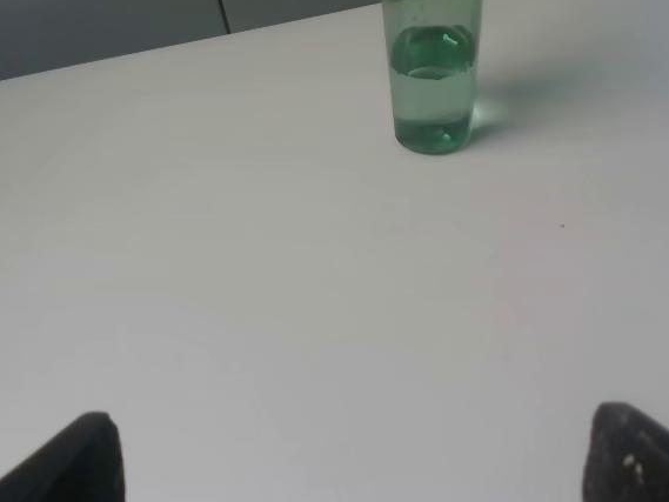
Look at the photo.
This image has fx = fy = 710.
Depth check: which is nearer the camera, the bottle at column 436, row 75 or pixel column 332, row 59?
the bottle at column 436, row 75
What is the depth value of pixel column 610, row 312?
42.0 cm
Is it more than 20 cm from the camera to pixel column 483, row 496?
yes
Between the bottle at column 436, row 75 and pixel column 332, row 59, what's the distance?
16.5 cm
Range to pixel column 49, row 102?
62.1 cm
